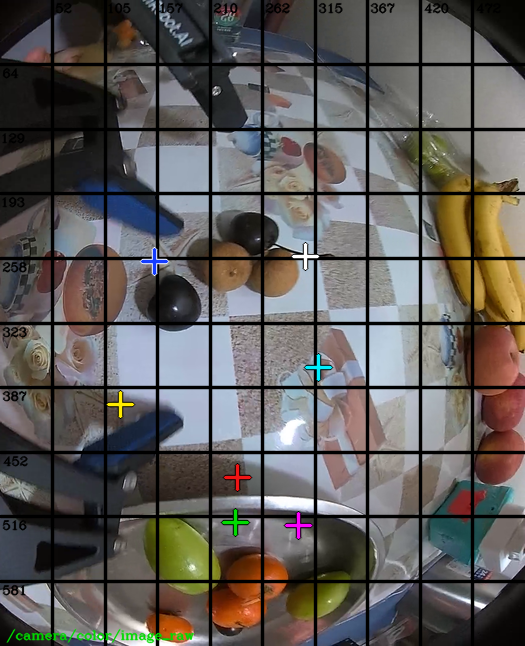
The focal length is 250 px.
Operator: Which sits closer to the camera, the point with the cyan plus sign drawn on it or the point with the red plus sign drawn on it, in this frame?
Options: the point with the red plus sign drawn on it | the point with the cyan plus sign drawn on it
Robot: the point with the red plus sign drawn on it
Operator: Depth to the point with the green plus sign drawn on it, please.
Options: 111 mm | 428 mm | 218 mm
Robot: 111 mm
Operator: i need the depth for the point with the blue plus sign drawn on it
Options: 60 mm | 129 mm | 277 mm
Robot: 129 mm
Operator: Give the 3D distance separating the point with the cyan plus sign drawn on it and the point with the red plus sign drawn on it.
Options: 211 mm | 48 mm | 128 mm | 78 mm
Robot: 78 mm
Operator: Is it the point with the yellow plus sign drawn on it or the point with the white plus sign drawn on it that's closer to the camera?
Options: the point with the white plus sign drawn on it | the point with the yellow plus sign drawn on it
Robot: the point with the yellow plus sign drawn on it
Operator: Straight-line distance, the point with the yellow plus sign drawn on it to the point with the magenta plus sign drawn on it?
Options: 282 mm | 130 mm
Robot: 130 mm
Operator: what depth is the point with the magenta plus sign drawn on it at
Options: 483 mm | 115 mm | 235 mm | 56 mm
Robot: 115 mm
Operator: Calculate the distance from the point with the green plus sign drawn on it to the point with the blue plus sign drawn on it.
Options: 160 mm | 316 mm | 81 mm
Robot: 160 mm
